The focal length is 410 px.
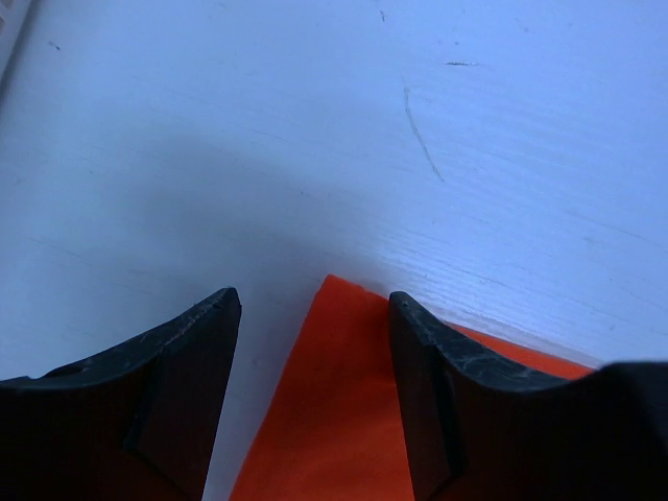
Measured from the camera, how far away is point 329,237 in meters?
0.16

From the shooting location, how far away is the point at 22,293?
0.16 metres

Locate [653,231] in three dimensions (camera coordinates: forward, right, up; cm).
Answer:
(15.8, 12.8, 0.9)

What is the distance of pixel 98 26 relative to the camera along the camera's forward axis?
16.5cm

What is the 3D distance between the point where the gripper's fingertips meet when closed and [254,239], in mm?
34

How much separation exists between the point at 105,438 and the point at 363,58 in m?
0.15

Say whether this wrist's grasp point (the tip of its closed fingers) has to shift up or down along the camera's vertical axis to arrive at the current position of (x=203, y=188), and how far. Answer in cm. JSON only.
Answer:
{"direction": "up", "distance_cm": 4.3}

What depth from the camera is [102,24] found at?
0.17 m

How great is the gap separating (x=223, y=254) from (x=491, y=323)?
0.11 metres

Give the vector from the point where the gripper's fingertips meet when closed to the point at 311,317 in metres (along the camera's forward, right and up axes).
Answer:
(0.009, 0.000, -0.008)

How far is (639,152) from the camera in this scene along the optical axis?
0.521ft

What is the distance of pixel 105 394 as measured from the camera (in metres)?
0.06

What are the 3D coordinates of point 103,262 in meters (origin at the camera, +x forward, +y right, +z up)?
(0.162, -0.088, -0.003)

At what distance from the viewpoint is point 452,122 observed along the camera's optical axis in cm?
16.1

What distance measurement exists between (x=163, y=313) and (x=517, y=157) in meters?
0.15

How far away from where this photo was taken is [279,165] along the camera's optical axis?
0.16m

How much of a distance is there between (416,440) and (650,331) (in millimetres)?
119

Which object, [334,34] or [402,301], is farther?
[334,34]

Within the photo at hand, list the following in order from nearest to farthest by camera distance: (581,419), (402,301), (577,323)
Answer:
(581,419) → (402,301) → (577,323)

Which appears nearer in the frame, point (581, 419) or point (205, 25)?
point (581, 419)

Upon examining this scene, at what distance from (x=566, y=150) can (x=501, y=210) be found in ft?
0.12

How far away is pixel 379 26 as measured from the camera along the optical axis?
162mm

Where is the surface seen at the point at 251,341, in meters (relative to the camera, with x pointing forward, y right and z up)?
(0.160, -0.029, -0.034)

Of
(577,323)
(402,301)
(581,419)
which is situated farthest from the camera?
(577,323)

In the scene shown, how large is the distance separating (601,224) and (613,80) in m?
0.06

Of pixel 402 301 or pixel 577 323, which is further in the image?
pixel 577 323

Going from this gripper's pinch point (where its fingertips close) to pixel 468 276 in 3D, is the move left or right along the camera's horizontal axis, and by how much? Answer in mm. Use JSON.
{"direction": "right", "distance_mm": 60}
